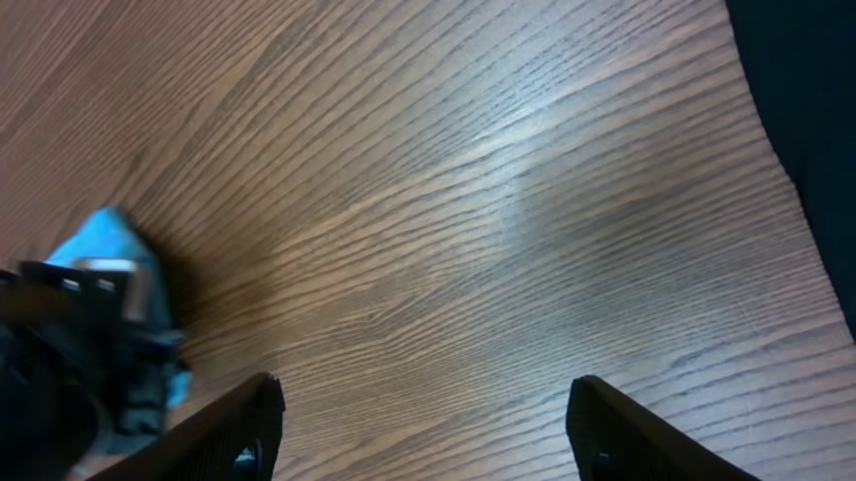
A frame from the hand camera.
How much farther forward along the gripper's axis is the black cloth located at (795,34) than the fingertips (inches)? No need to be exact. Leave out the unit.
6
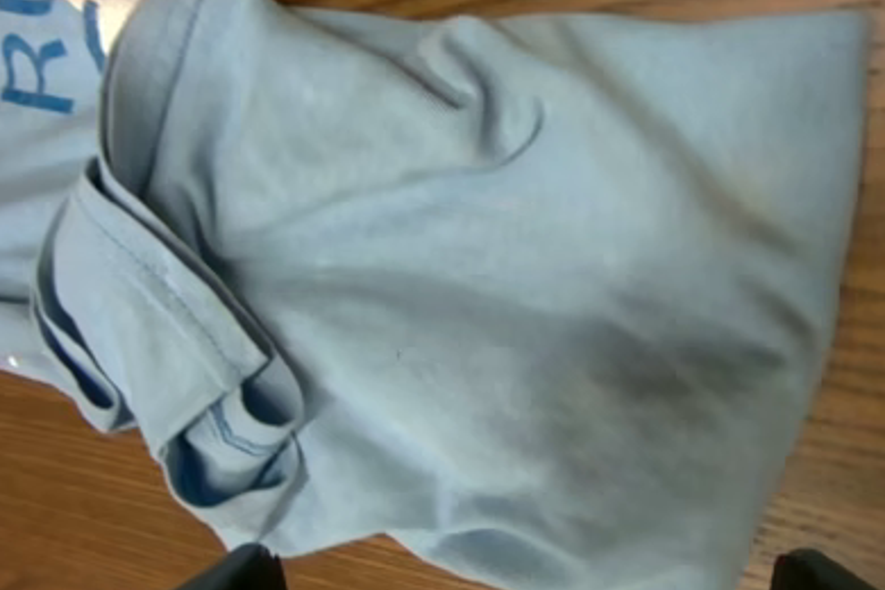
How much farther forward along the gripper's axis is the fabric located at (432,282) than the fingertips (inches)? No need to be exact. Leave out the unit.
5
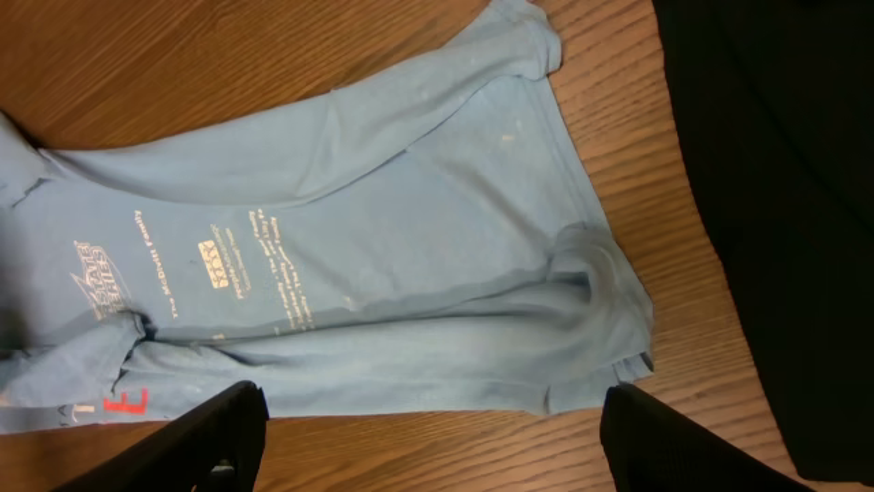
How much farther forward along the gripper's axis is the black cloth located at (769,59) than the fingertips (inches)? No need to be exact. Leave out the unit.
7
